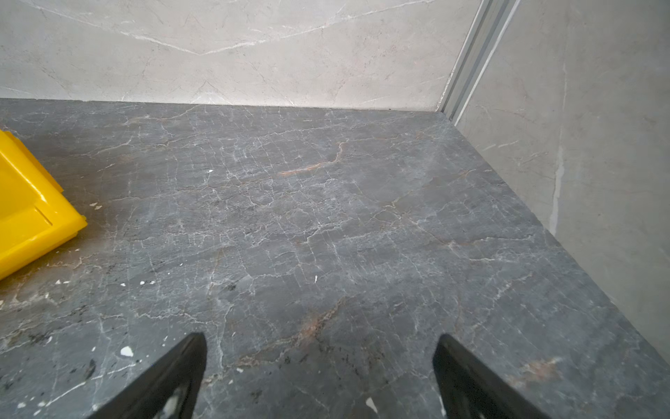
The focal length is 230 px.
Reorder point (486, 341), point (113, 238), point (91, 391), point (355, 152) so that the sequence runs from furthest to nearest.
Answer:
point (355, 152), point (113, 238), point (486, 341), point (91, 391)

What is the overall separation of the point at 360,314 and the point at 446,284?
0.08 m

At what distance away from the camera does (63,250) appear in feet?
0.63

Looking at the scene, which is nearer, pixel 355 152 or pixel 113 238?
pixel 113 238

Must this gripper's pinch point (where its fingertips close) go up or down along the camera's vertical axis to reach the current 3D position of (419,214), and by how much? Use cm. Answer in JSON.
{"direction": "up", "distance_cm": 4.3}

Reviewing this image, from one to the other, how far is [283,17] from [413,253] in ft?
1.15

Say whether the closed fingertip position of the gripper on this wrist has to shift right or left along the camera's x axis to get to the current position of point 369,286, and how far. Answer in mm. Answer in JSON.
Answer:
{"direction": "right", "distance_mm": 38}

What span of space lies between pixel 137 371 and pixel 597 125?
480 millimetres

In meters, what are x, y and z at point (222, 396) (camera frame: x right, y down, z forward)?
(-0.062, 0.107, 0.141)

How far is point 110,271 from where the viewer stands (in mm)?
185

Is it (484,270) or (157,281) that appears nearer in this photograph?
(157,281)

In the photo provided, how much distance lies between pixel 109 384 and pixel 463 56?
1.821ft

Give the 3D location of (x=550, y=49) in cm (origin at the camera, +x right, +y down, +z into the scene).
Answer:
(28.9, -18.9, 29.9)

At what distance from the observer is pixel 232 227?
0.725 ft

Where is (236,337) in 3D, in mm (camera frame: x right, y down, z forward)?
(-61, 84, 162)

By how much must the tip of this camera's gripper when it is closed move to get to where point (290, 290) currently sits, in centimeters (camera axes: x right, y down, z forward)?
(-2.6, 1.2, 9.2)

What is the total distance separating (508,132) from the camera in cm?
35.8

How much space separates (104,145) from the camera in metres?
0.28

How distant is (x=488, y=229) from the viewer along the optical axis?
0.25m

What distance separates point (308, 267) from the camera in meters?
0.20

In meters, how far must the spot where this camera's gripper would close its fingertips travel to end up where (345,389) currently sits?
0.08

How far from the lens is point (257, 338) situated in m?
0.16

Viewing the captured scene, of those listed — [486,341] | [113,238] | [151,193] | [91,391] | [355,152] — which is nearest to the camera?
[91,391]

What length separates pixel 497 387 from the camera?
0.207 ft

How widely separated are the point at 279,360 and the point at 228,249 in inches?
3.77

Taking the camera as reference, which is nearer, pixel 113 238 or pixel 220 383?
pixel 220 383

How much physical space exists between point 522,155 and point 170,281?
45.6 cm
